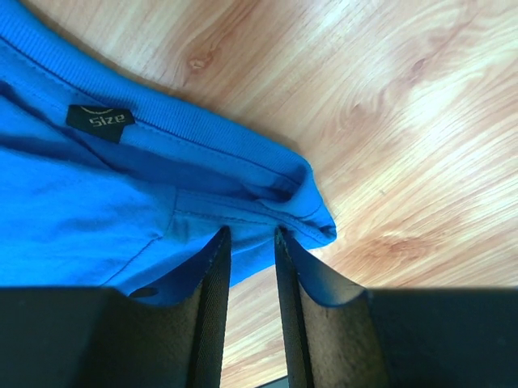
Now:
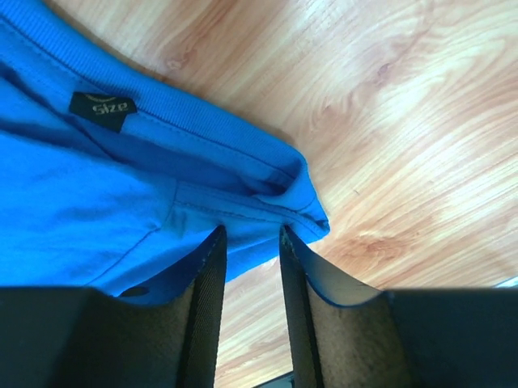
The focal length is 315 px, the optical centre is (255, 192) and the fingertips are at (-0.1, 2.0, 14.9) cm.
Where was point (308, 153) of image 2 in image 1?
[334, 154]
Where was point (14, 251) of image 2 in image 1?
[19, 260]
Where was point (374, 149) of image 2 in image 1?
[403, 148]
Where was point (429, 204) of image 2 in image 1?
[458, 204]
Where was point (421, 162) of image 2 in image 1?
[452, 161]
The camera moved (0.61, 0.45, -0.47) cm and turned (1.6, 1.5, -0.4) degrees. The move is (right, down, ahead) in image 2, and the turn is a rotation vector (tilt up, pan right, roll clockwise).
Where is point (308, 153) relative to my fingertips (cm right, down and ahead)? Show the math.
Same point in image 1: (334, 154)
Lens distortion: small
With the camera's turn undone = (334, 154) rotated by (-1.6, -1.5, 0.4) degrees = (325, 164)
Parallax in x = 325 - 308 = 17 px
Pixels from centre = 325 - 255 = 70 px
Depth = (focal length · move right - pixels from centre · move ahead) / parallax = (315 · 0.61 - 70 · (-0.47)) / 17 = (192.15 - (-32.9)) / 17 = 225.05 / 17 = 13.2 cm
Right of the camera = (x - centre x) · depth / focal length = (308 - 255) · 13.2 / 315 = 2.2 cm
Down from the camera = (y - centre y) · depth / focal length = (153 - 192) · 13.2 / 315 = -1.6 cm
From the fingertips = (right, down, depth) - fingertips = (2.2, -1.6, 13.2) - (-0.1, 2.0, 14.9) = (2.3, -3.6, -1.7) cm
Between the fingers? no
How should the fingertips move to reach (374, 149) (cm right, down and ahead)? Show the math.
Same point in image 1: (403, 148)
Lens distortion: small
With the camera's turn undone = (403, 148) rotated by (-1.6, -1.5, 0.4) degrees = (393, 158)
Parallax in x = 393 - 374 = 19 px
Pixels from centre = 393 - 255 = 138 px
Depth = (focal length · move right - pixels from centre · move ahead) / parallax = (315 · 0.61 - 138 · (-0.47)) / 19 = (192.15 - (-64.86)) / 19 = 257.01 / 19 = 13.5 cm
Right of the camera = (x - centre x) · depth / focal length = (374 - 255) · 13.5 / 315 = 5.1 cm
Down from the camera = (y - centre y) · depth / focal length = (149 - 192) · 13.5 / 315 = -1.8 cm
From the fingertips = (right, down, depth) - fingertips = (5.1, -1.8, 13.5) - (-0.1, 2.0, 14.9) = (5.2, -3.8, -1.4) cm
Between the fingers? no
